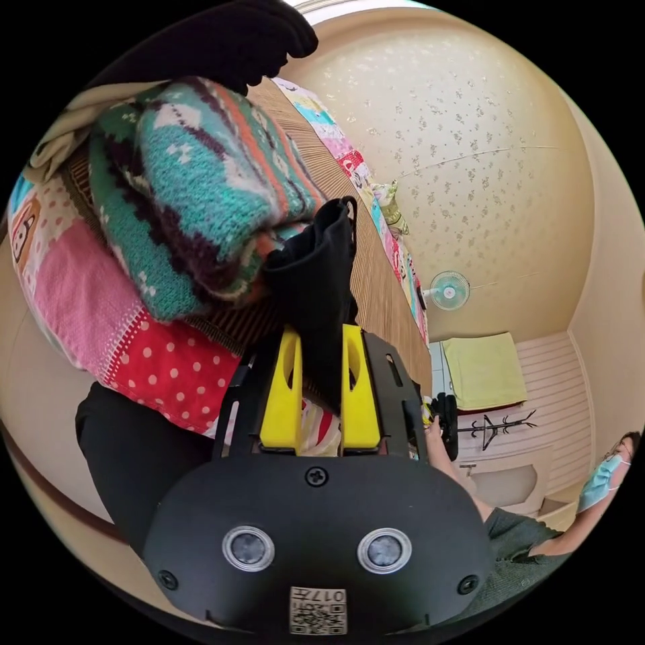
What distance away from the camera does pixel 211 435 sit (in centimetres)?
19.9

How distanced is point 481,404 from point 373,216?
9.201 feet

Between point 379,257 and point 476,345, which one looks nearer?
point 379,257

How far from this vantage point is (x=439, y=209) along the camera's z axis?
58.87 inches

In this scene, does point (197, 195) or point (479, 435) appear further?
point (479, 435)

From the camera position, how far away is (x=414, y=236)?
1.82 metres

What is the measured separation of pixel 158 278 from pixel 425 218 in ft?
7.28

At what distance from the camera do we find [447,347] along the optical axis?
277.4 centimetres

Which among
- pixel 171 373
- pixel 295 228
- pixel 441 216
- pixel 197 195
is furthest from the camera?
pixel 441 216

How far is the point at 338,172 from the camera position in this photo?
2.357 feet

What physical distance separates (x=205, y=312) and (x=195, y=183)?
0.10 m

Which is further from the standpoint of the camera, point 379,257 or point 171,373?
point 379,257

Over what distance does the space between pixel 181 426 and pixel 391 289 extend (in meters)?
1.06

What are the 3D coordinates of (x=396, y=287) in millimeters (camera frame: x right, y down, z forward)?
(446, -266, 1133)

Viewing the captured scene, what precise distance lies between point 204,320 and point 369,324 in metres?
0.52

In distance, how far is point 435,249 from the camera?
6.087 ft

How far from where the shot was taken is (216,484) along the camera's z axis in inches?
1.59

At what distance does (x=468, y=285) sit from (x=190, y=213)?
7.607 feet

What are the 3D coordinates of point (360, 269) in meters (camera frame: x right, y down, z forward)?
(0.124, -0.211, 0.646)

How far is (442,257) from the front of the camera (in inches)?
74.69

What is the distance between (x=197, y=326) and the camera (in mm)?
184

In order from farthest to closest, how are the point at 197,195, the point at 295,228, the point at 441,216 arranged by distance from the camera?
the point at 441,216, the point at 295,228, the point at 197,195

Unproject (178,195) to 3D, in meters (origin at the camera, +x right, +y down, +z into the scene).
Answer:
(-0.077, -0.070, 0.065)
